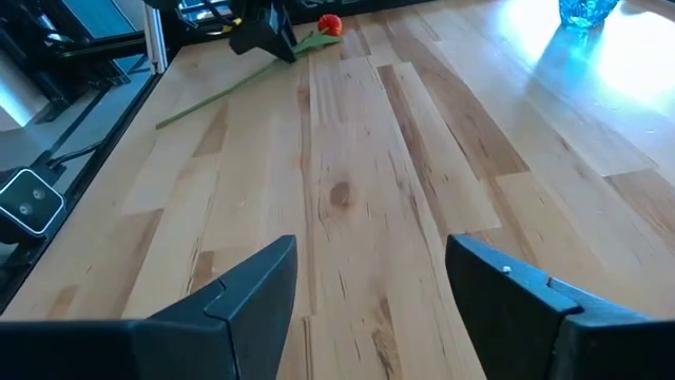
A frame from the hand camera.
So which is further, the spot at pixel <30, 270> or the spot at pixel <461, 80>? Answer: The spot at pixel <461, 80>, by depth.
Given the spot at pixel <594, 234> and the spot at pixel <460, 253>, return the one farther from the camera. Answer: The spot at pixel <594, 234>.
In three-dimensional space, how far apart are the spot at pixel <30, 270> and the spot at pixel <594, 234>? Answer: ~41.6 centimetres
